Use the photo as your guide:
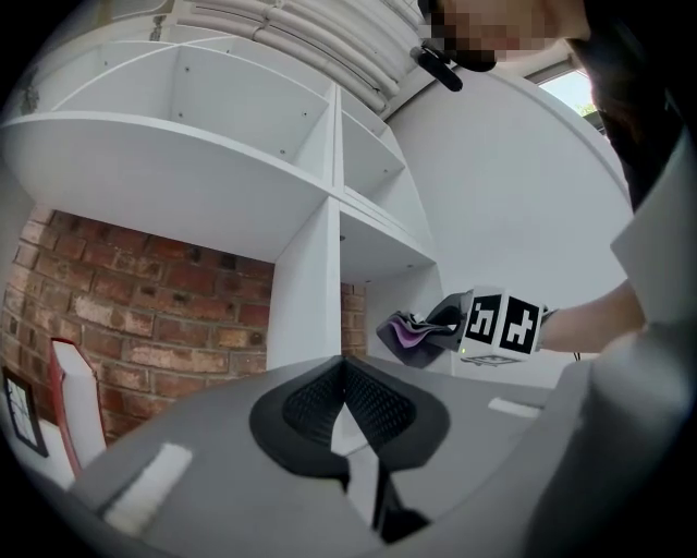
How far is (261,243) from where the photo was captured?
0.274m

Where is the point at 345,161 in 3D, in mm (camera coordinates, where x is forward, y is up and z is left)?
(443, 349, 0)

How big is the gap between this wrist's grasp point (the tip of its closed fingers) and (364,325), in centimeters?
48.6

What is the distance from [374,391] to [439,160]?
3.453 ft

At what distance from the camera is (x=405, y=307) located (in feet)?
1.219

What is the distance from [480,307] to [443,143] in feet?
3.340

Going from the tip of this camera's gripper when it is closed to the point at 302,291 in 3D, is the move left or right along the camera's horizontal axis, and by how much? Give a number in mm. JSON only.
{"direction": "left", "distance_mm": 59}

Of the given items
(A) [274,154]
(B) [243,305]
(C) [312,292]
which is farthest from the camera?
(A) [274,154]

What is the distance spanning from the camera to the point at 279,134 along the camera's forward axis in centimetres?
33.9

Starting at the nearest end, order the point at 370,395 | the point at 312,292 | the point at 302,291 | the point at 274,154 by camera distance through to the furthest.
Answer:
the point at 370,395
the point at 312,292
the point at 302,291
the point at 274,154

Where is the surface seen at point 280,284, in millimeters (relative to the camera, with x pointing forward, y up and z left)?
(277, -16, 114)

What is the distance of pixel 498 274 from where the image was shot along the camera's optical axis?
0.471 m

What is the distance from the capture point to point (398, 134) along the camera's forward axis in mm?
988

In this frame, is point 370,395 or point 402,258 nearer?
point 370,395

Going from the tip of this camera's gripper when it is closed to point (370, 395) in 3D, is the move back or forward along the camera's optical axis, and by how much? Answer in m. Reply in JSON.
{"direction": "back", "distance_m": 0.036}

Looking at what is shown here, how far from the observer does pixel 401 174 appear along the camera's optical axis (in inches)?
18.37

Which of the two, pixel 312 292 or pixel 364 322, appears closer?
pixel 312 292

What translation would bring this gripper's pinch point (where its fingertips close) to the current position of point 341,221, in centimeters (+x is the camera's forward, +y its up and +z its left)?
(9.4, 12.3, 1.4)

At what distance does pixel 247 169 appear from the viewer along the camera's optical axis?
13.7 centimetres

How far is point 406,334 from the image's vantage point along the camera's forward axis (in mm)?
286

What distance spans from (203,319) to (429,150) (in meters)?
1.240

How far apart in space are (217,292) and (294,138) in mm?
437

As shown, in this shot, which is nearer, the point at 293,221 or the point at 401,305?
the point at 293,221

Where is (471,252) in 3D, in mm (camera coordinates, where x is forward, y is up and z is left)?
(563, 95, -501)

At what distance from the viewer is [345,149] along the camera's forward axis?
40.4 centimetres

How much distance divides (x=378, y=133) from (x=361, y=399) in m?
0.866

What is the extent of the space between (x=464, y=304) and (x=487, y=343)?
0.245ft
